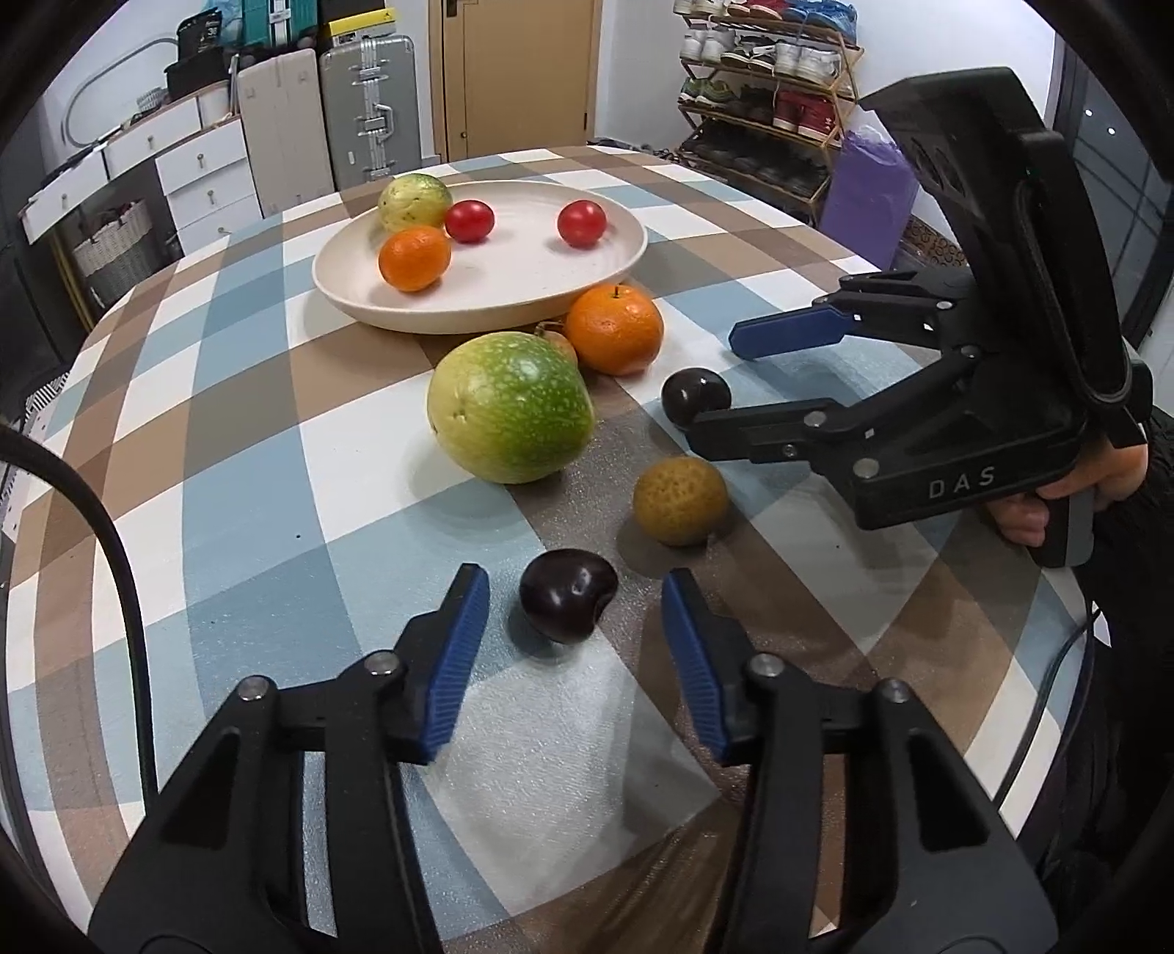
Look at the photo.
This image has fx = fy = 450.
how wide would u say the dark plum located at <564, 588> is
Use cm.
2 cm
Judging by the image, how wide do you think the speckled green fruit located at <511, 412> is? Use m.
0.05 m
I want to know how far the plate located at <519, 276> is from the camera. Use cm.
24 cm
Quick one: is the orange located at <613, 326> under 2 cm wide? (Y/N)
N
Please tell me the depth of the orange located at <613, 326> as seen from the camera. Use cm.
17 cm
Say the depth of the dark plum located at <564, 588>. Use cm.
11 cm
